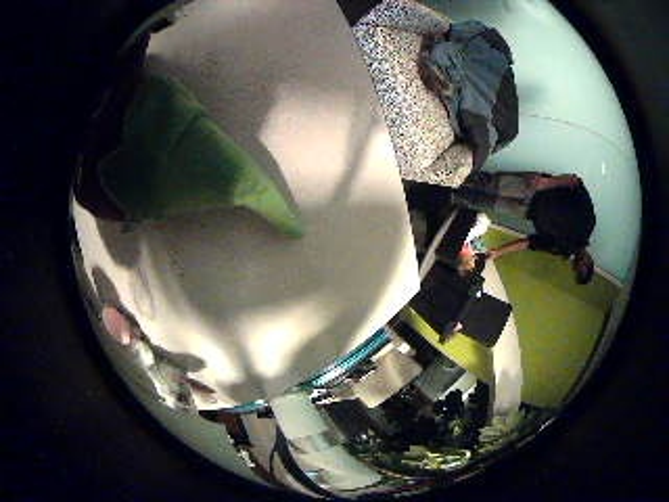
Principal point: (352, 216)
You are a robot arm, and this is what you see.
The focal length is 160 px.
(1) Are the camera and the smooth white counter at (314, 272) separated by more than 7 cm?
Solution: Yes
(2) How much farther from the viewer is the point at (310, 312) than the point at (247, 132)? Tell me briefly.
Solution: 5.5 cm farther.
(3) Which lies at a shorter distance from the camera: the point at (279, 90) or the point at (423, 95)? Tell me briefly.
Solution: The point at (279, 90), by the look of it.
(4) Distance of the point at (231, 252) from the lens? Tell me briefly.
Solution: That's 8.0 cm.
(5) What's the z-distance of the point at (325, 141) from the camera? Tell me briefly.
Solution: It's about 9.6 cm away.
